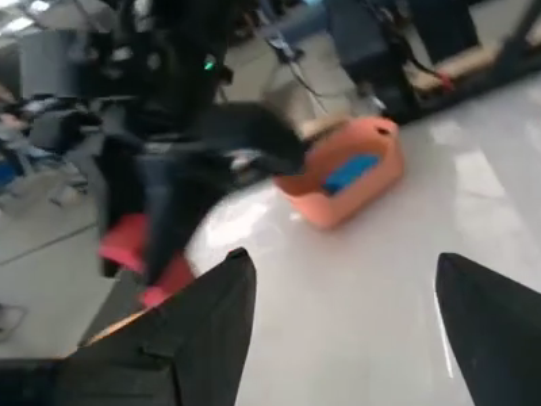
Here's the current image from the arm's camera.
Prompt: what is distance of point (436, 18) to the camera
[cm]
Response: Approx. 87.9 cm.

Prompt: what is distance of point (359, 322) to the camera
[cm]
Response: Approx. 39.0 cm.

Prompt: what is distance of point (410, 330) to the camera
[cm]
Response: Approx. 35.2 cm.

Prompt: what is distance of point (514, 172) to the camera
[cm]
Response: Approx. 43.2 cm.

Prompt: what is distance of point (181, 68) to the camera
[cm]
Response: Approx. 26.2 cm.

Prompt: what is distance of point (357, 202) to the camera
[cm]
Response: Approx. 51.6 cm.

